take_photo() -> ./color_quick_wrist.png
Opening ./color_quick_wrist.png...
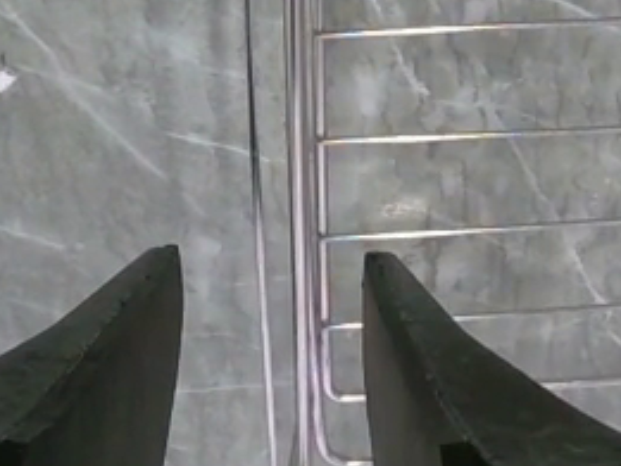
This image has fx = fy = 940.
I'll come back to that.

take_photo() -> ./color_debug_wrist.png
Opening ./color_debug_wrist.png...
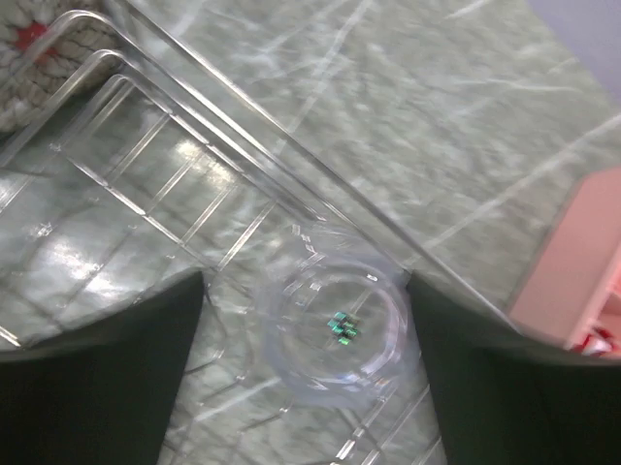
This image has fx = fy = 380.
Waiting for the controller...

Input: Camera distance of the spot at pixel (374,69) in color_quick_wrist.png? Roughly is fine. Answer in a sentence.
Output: That's 27 cm.
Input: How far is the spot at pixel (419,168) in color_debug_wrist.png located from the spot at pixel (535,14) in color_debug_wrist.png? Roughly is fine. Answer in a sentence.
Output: The distance is about 17 cm.
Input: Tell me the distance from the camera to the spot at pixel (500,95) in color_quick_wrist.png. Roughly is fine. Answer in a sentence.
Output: I'd estimate 27 cm.
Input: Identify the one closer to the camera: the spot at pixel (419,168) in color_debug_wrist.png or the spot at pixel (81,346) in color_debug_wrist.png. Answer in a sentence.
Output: It looks like the spot at pixel (81,346) in color_debug_wrist.png is nearer.
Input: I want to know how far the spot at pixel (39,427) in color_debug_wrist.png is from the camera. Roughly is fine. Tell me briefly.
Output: Around 7 cm.
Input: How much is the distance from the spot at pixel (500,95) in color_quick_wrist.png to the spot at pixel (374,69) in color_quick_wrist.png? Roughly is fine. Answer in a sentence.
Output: My estimate is 4 cm.
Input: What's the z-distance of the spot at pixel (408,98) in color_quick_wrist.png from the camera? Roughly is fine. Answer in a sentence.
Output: It's about 27 cm away.
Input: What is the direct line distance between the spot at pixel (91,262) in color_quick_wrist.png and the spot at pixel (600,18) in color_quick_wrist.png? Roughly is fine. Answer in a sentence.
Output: I get 17 cm.
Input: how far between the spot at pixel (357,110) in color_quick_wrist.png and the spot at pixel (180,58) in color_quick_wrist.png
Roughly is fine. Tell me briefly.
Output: About 5 cm.
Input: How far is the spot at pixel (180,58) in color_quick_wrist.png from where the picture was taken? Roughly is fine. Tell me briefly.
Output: Roughly 26 cm from the viewpoint.
